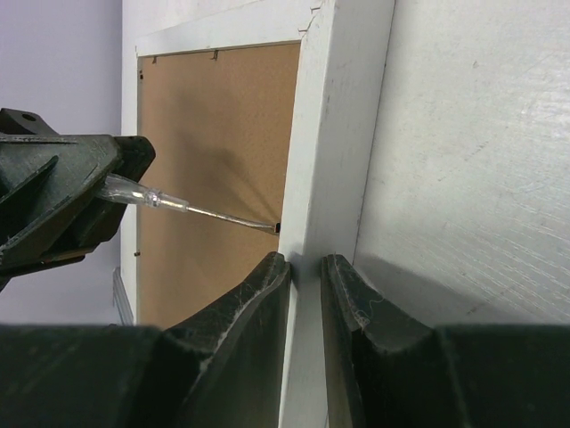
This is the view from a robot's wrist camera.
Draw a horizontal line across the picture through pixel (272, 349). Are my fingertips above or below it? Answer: above
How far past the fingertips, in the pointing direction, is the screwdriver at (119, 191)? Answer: about 0.048 metres
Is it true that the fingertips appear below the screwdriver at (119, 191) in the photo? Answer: yep
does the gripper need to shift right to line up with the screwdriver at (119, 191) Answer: nope
